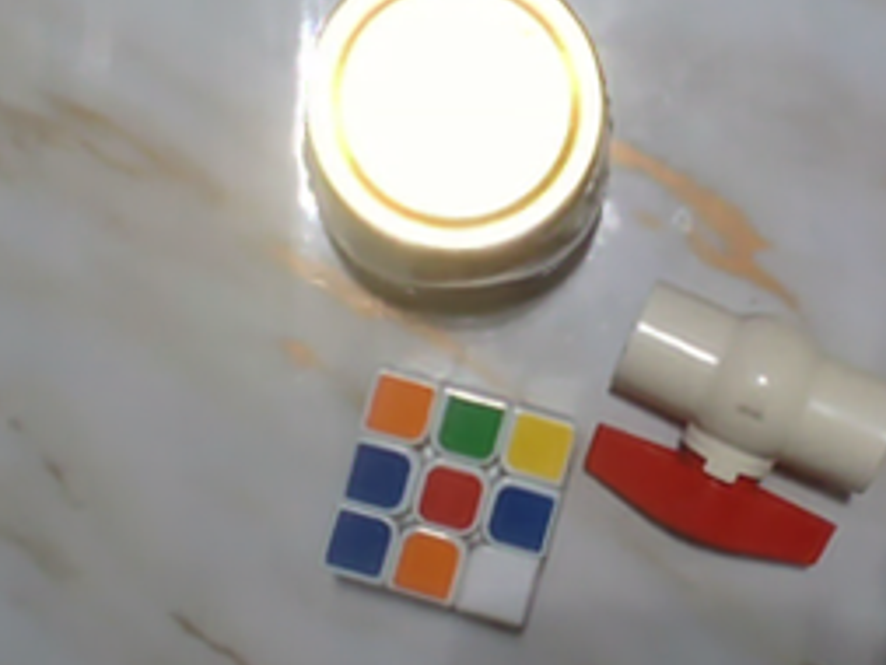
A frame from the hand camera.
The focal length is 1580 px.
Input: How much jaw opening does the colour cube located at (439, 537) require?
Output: 5.3 centimetres
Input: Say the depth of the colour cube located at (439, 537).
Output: 40.3 centimetres
